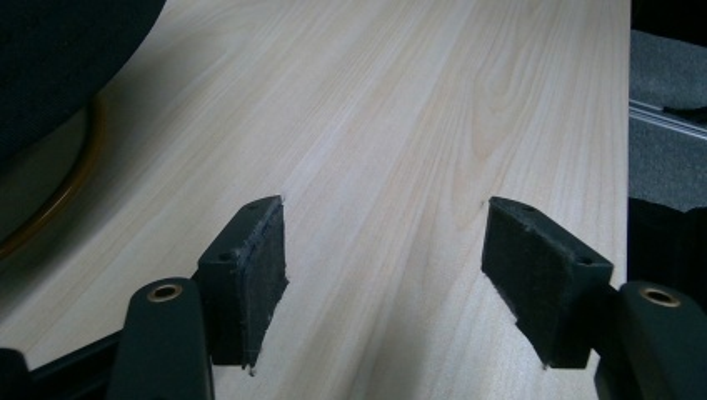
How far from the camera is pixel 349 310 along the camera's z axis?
0.14 m

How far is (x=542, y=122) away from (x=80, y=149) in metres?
0.24

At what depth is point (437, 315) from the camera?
0.14m

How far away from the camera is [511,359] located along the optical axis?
129 millimetres

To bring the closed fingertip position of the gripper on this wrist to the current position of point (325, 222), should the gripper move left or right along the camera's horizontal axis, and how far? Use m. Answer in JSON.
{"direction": "left", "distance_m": 0.022}

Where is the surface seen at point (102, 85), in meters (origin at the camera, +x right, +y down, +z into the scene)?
(-0.076, -0.035, 0.109)

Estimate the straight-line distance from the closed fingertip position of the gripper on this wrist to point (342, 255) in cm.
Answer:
4.1

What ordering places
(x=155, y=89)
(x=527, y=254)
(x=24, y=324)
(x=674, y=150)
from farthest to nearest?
1. (x=674, y=150)
2. (x=155, y=89)
3. (x=24, y=324)
4. (x=527, y=254)

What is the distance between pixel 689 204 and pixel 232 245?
4.257 ft

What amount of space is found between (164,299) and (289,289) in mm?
78

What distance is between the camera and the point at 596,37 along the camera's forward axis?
0.803ft

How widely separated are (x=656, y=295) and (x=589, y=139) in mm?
153

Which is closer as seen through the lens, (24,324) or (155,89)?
(24,324)

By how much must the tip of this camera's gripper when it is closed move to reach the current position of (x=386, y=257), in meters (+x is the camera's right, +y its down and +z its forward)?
(0.004, 0.016, 0.036)

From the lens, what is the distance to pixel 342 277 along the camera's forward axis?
144 millimetres

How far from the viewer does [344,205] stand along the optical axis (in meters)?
0.16

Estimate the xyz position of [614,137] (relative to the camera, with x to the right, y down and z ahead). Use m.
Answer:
(0.140, -0.034, 0.193)

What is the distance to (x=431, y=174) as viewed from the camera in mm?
174

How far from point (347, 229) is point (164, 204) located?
8.2cm

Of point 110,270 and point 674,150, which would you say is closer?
point 110,270

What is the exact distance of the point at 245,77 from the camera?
0.682 ft

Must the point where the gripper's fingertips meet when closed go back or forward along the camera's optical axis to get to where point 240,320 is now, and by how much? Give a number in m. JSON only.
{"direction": "back", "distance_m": 0.043}

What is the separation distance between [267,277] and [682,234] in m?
0.33

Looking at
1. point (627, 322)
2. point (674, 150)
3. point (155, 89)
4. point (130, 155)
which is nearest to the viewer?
point (627, 322)

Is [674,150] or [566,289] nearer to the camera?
[566,289]

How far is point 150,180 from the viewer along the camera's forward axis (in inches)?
6.53

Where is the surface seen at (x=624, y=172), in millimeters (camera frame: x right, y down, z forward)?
(136, -14, 180)
